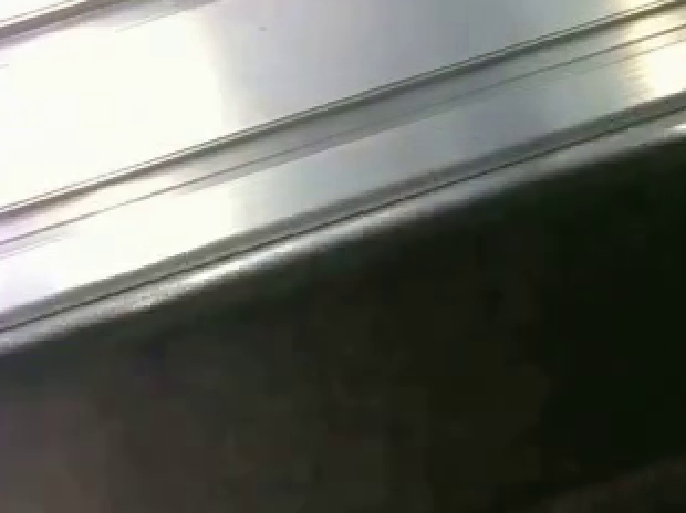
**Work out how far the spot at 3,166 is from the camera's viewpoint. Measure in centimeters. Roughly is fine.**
about 21cm

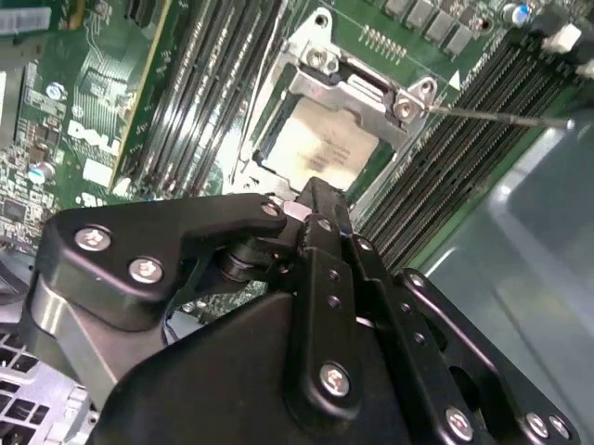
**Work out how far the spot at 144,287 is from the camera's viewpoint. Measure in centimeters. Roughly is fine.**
about 7cm

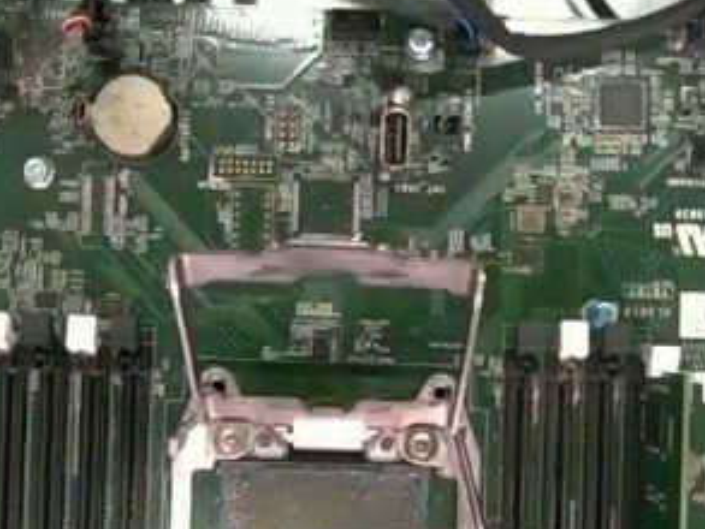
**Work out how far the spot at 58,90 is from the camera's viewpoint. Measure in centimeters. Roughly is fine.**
about 24cm

